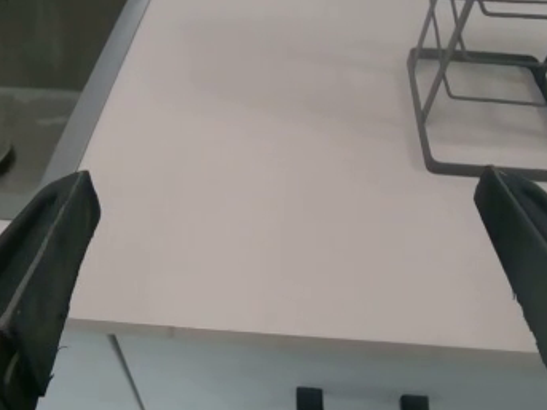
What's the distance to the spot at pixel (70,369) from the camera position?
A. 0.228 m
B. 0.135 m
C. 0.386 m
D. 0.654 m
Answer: C
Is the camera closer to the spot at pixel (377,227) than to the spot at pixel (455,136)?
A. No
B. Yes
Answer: B
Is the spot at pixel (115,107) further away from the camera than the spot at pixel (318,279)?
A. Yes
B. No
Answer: A
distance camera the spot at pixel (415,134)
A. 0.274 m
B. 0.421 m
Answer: B
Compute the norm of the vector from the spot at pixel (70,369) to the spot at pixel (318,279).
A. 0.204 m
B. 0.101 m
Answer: A
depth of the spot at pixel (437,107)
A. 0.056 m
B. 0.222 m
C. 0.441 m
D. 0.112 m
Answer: C
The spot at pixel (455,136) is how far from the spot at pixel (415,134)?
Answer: 0.031 m
